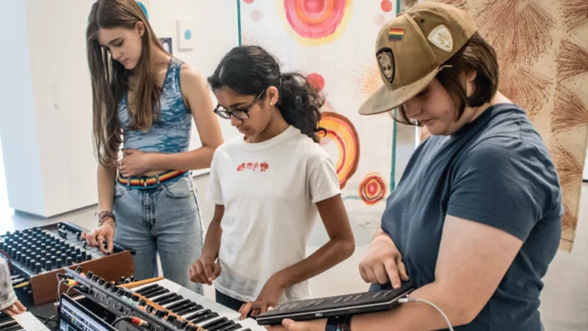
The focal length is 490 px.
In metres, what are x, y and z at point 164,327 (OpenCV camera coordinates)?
(-0.29, 0.37, 1.11)

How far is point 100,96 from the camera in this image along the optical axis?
181 cm

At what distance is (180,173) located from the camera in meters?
1.79

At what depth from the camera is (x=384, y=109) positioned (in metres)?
0.90

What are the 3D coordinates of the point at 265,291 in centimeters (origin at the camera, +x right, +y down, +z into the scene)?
(-8, 36, 141)

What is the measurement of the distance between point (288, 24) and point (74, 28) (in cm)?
271

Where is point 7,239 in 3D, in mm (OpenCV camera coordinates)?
(-1014, 261, 1737)

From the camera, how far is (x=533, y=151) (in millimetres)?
787

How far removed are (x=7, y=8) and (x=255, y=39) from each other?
9.24ft

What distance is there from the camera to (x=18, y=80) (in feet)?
14.4

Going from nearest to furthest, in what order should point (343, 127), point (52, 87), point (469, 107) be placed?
point (469, 107) < point (343, 127) < point (52, 87)

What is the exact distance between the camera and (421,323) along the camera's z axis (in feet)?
2.72

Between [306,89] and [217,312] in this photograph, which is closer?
[217,312]

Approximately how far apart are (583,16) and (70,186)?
4349mm

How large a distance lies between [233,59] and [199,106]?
312 mm

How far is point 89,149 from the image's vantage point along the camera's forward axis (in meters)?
4.80

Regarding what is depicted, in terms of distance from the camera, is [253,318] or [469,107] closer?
[469,107]

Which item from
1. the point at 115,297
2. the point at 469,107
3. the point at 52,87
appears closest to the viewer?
the point at 469,107

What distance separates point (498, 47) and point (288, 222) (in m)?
1.58

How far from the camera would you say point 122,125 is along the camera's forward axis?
1807 millimetres

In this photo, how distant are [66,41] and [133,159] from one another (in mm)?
3361

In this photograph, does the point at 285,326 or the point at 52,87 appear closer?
the point at 285,326

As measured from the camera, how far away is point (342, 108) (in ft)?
9.55
